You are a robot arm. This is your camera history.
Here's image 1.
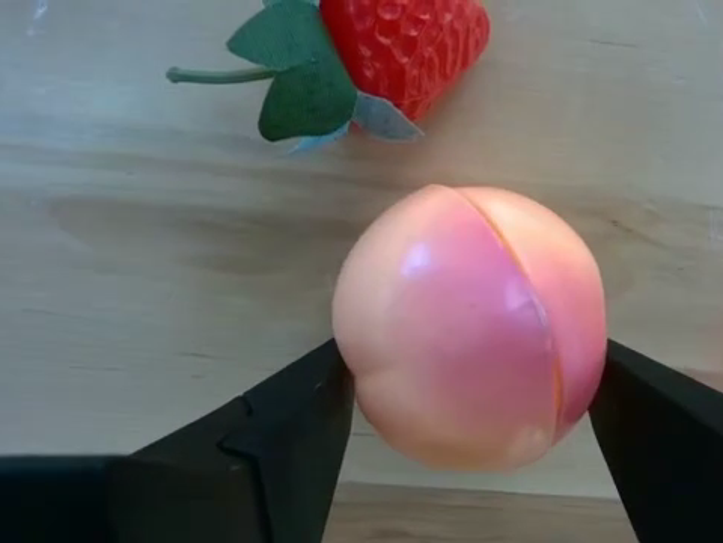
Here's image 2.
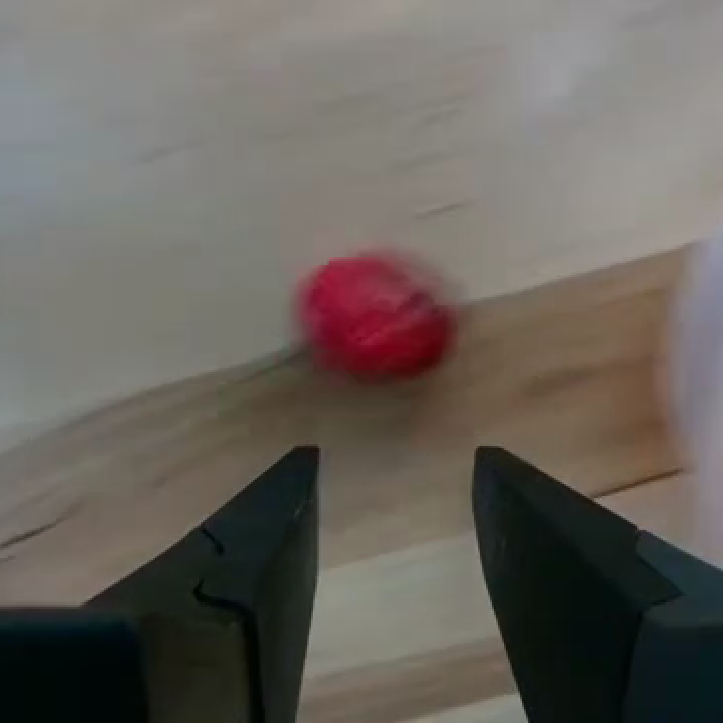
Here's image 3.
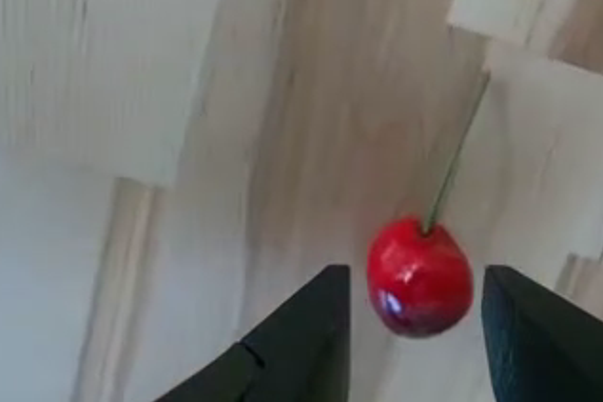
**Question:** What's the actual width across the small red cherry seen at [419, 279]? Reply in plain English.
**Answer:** The width across the small red cherry seen at [419, 279] works out to 20 mm.

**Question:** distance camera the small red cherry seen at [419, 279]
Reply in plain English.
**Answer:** Along the camera's viewing axis, the small red cherry seen at [419, 279] is 113 mm out.

